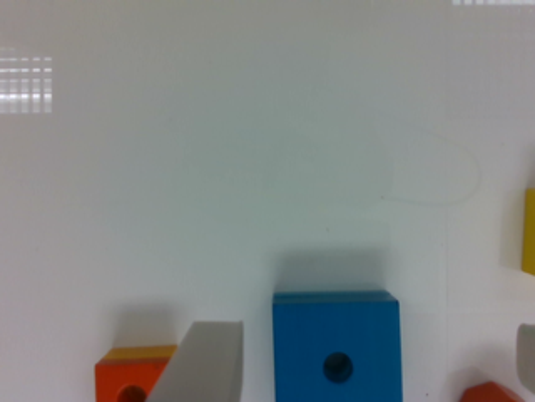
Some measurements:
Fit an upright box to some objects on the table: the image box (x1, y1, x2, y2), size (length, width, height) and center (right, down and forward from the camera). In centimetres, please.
yellow block: [102, 345, 177, 360]; [3.8, 0.3, 1.8]; [-7.2, 8.6, 29.8] cm

